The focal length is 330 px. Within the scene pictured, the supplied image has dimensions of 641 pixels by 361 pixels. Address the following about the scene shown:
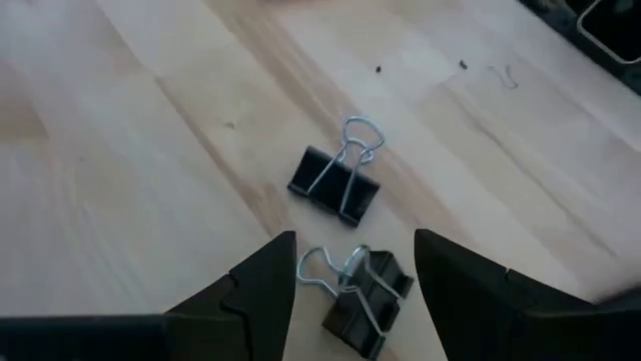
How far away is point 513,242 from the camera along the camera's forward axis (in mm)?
137

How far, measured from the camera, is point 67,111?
0.131 m

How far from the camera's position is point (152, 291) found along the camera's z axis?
0.109m

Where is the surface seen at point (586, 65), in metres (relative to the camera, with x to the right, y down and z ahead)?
(0.161, -0.072, 0.196)

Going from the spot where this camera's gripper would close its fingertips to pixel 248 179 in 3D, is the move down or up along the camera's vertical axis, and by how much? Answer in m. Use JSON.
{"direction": "up", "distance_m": 0.021}

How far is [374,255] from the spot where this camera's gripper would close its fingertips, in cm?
1.4

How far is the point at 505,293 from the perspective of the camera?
2.46 inches

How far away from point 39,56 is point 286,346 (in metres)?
0.159

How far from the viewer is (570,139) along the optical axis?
168mm

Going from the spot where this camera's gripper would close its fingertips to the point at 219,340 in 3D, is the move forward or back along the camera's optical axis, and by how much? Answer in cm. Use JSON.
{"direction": "back", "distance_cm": 6.1}

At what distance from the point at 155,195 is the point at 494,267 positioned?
0.114 m

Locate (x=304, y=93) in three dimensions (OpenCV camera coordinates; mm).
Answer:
(-9, -42, 153)

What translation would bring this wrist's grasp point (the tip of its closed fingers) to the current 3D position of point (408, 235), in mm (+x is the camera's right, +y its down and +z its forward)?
(24, 2, 22)

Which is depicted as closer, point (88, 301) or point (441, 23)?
point (88, 301)

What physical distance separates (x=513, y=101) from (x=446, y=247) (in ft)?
0.409

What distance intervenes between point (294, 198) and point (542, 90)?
0.507ft

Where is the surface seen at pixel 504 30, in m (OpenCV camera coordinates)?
(0.112, -0.094, 0.198)

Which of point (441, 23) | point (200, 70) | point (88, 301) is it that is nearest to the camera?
point (88, 301)

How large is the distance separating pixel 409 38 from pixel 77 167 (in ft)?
0.561

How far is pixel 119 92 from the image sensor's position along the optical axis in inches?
5.43

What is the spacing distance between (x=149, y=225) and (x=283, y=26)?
0.389ft

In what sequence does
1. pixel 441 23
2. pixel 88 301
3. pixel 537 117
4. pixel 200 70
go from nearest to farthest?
pixel 88 301 → pixel 200 70 → pixel 537 117 → pixel 441 23

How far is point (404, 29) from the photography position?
184 millimetres

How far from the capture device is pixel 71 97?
0.438 ft

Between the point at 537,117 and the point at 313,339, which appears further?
the point at 537,117

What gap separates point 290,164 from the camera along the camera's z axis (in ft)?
0.447

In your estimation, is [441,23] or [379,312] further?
[441,23]
